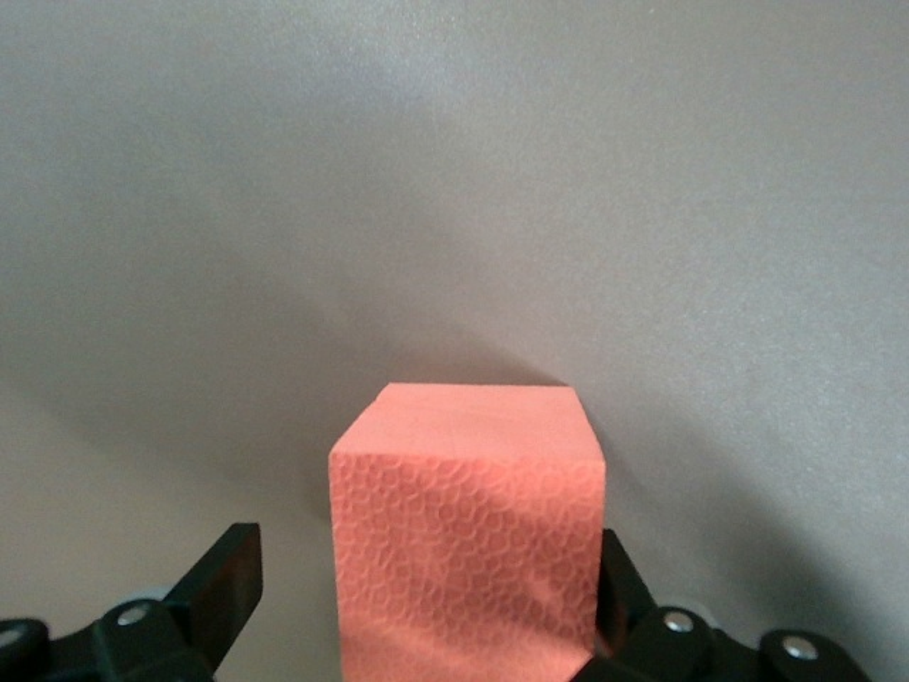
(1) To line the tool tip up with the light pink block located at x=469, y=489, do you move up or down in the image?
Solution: up
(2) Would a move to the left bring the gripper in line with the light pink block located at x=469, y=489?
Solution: No.
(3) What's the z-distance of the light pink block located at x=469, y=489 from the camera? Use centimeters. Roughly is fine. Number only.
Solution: 11
